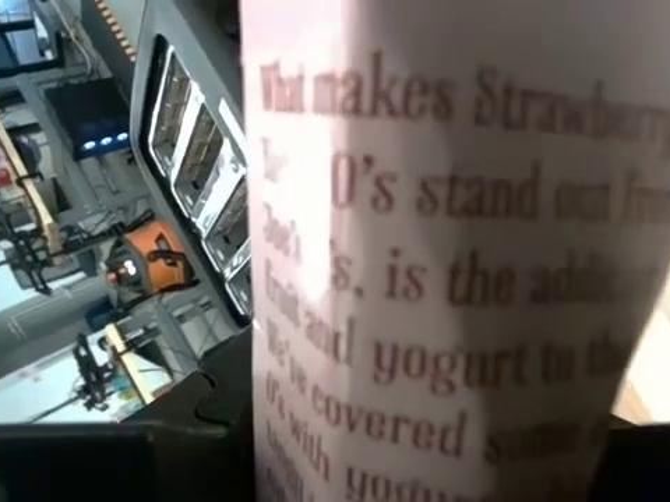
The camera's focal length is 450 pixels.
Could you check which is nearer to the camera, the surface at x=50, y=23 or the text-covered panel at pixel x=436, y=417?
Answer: the text-covered panel at pixel x=436, y=417
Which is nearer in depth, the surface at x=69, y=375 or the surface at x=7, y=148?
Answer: the surface at x=7, y=148
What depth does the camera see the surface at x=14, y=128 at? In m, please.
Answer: about 2.74 metres
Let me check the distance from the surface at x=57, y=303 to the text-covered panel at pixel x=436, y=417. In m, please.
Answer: about 3.51 metres
